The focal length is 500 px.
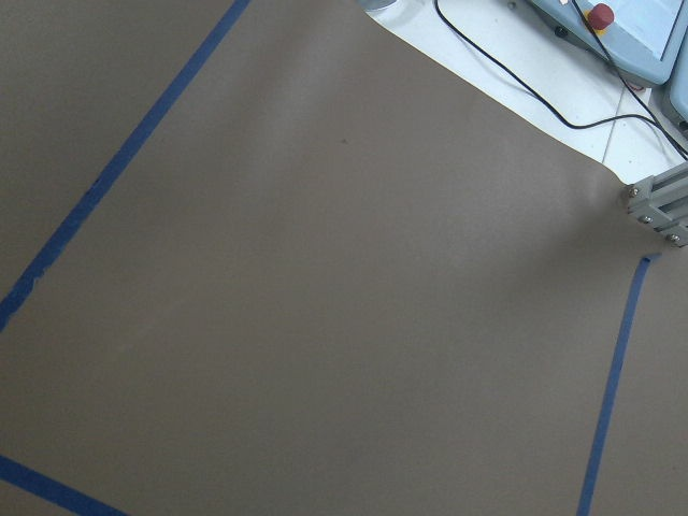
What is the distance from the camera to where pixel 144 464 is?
0.924ft

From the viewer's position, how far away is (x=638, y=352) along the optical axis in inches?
16.12

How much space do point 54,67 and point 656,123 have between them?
68.4cm

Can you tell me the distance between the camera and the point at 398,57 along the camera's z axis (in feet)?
1.362

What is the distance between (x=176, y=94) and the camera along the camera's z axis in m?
0.347

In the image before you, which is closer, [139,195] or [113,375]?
[113,375]

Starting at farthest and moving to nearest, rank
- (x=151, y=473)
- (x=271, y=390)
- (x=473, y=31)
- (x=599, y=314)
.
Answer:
(x=473, y=31)
(x=599, y=314)
(x=271, y=390)
(x=151, y=473)

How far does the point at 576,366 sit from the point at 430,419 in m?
0.133

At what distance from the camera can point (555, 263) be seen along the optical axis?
408 mm

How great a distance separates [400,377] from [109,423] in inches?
7.13

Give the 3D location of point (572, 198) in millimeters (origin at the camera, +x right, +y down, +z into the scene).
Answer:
(197, -54, 433)

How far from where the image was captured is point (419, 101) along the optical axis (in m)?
0.410

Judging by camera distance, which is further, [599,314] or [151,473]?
[599,314]

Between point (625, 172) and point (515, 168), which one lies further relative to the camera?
point (625, 172)

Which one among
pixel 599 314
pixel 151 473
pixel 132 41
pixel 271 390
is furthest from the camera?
pixel 599 314

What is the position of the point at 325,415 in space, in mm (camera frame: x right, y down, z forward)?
(-12, 99, 319)

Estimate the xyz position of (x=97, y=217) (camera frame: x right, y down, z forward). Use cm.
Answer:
(-15.3, -2.7, 30.9)

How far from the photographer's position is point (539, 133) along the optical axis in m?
0.441

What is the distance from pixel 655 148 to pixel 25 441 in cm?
72.3

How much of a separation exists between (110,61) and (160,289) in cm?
16.2

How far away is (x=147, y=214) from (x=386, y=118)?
0.194 m

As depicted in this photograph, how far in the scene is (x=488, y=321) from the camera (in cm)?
37.4

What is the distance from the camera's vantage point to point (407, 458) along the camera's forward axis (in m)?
0.326
